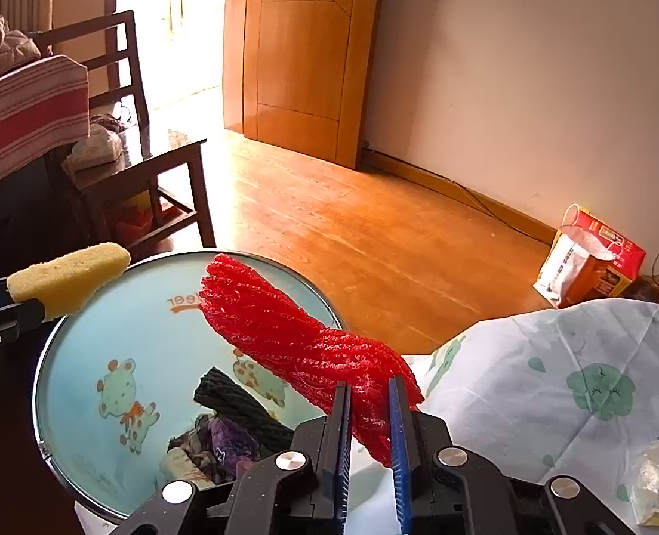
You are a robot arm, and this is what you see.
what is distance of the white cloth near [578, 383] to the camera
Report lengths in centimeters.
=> 19.0 cm
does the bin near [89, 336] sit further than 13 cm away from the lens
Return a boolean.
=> true
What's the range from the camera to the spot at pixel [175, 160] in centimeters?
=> 88.9 cm
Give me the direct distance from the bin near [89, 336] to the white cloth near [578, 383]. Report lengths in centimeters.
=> 35.7 cm
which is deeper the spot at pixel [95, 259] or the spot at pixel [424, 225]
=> the spot at pixel [424, 225]
